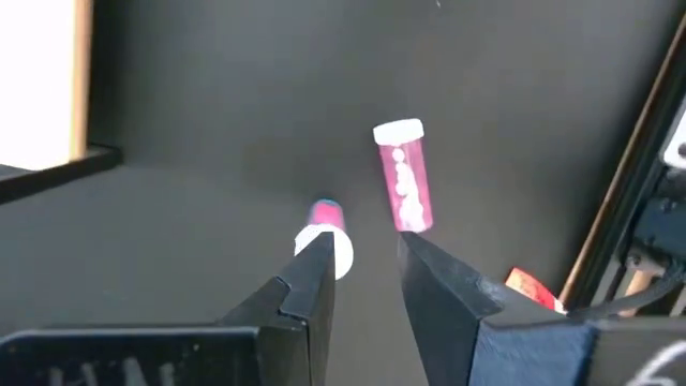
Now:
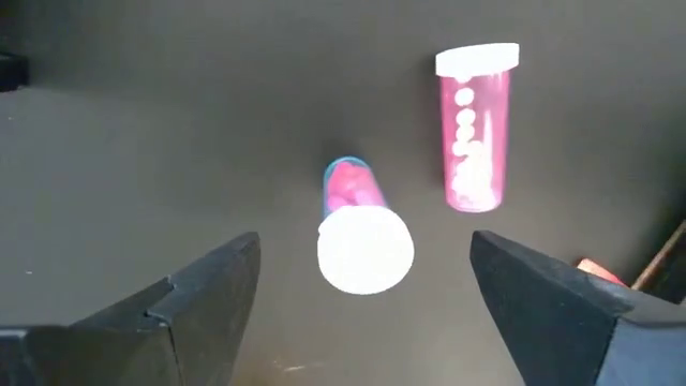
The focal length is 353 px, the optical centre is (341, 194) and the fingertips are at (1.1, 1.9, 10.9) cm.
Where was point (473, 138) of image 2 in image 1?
[406, 182]
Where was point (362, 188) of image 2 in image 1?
[329, 217]
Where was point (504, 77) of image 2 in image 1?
[419, 142]
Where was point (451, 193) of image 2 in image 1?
[399, 220]
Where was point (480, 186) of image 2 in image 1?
[416, 214]
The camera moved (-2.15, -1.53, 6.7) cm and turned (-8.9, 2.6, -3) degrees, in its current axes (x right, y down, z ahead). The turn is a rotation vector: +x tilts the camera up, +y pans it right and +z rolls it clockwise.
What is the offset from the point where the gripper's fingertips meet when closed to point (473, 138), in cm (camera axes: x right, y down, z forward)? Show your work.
Match in image 1: (406, 182)
Lens distortion: small
Corrected for the turn = (406, 182) rotated by (8.9, -2.6, 3) degrees = (392, 130)
Parallax in x = 392 - 473 = -81 px
Pixels from centre = 392 - 341 = 51 px
Depth = (focal length × move right - pixels from centre × move ahead) / parallax = (353 × (-2.15) - 51 × 6.7) / (-81) = (-758.95 - 341.7) / (-81) = -1100.65 / (-81) = 13.6 cm
Right of the camera = (x - centre x) × depth / focal length = (473 - 341) × 13.6 / 353 = 5.1 cm
Down from the camera = (y - centre y) × depth / focal length = (138 - 194) × 13.6 / 353 = -2.2 cm
Offset = (right, down, depth) - fingertips = (5.1, -2.2, 13.6) - (1.1, 1.9, 10.9) = (4.0, -4.1, 2.7) cm
Between the fingers? no
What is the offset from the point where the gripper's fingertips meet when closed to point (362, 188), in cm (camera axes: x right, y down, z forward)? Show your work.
Match in image 1: (329, 217)
Lens distortion: small
Corrected for the turn = (329, 217) rotated by (8.9, -2.6, 3) degrees = (313, 161)
Parallax in x = 313 - 362 = -49 px
Pixels from centre = 313 - 341 = -28 px
Depth = (focal length × move right - pixels from centre × move ahead) / parallax = (353 × (-2.15) - (-28) × 6.7) / (-49) = (-758.95 - (-187.6)) / (-49) = -571.35 / (-49) = 11.7 cm
Right of the camera = (x - centre x) × depth / focal length = (362 - 341) × 11.7 / 353 = 0.7 cm
Down from the camera = (y - centre y) × depth / focal length = (188 - 194) × 11.7 / 353 = -0.2 cm
Offset = (right, down, depth) - fingertips = (0.7, -0.2, 11.7) - (1.1, 1.9, 10.9) = (-0.4, -2.1, 0.8) cm
Between the fingers? maybe
